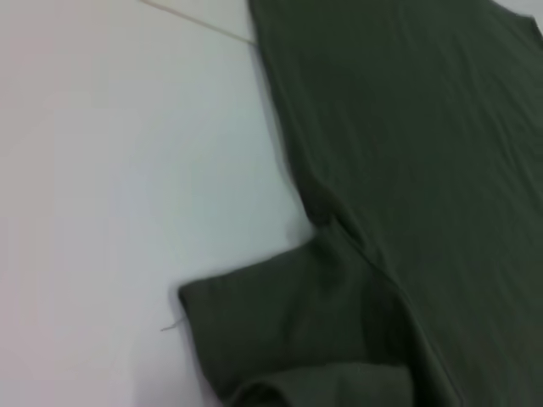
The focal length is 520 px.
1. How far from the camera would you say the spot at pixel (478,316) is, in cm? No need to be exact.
Estimated at 30 centimetres.
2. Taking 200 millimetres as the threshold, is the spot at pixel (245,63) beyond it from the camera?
yep
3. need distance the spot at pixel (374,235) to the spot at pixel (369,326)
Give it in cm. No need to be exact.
roughly 6 centimetres
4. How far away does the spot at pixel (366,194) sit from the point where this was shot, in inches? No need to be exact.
Approximately 12 inches.
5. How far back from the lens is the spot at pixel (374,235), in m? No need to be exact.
Close to 0.29 metres.
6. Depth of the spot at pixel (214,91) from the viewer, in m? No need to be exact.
0.30 metres, roughly.
